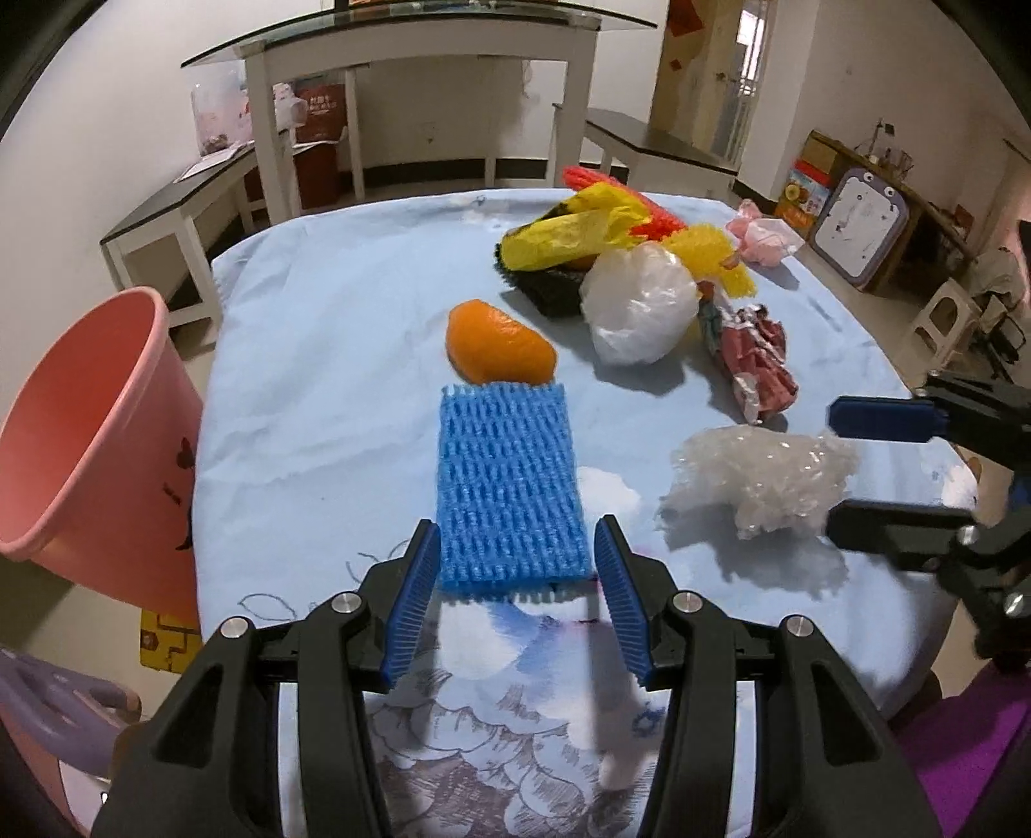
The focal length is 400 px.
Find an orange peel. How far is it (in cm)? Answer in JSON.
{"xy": [500, 352], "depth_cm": 18.1}
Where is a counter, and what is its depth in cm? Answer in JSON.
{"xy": [323, 387], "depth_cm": 17.9}
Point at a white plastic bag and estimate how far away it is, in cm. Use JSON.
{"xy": [638, 303], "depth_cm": 17.8}
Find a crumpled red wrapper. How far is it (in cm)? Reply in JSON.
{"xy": [754, 361], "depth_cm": 16.9}
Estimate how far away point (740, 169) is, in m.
2.063
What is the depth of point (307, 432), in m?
0.162
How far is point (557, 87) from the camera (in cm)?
132.0
